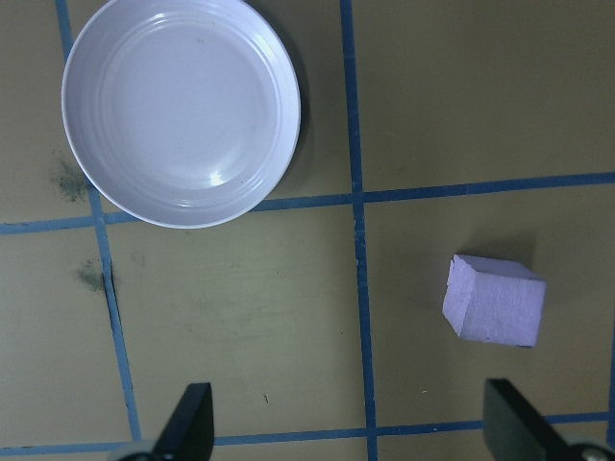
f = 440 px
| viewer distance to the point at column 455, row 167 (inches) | 15.5 |
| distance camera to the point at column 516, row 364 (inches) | 16.9 |
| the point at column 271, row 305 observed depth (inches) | 16.7 |
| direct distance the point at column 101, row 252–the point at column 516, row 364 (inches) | 16.2 |
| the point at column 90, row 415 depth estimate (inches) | 17.8 |
